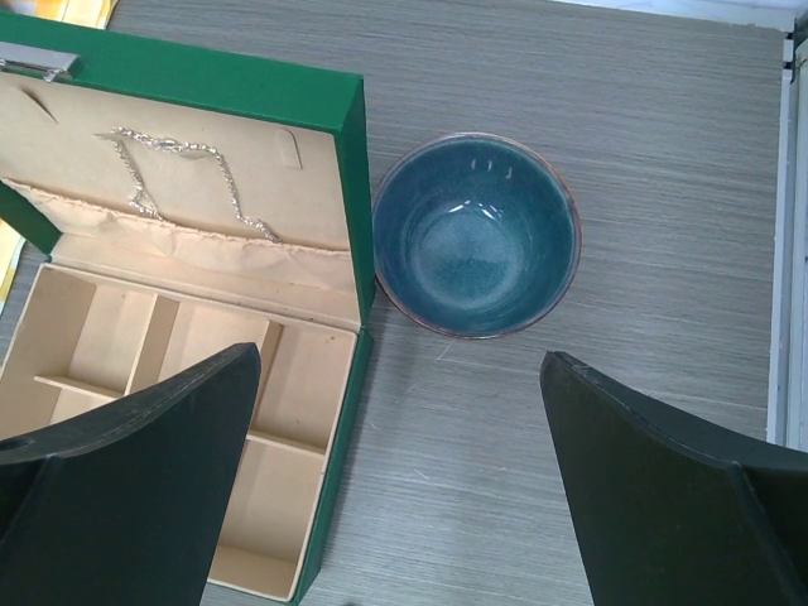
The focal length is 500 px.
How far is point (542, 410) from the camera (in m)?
0.360
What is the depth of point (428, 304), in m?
0.353
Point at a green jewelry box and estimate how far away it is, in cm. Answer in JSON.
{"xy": [236, 152], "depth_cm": 21.8}
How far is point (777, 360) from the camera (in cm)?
36.2
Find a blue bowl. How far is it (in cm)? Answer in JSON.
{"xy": [477, 226], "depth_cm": 37.6}
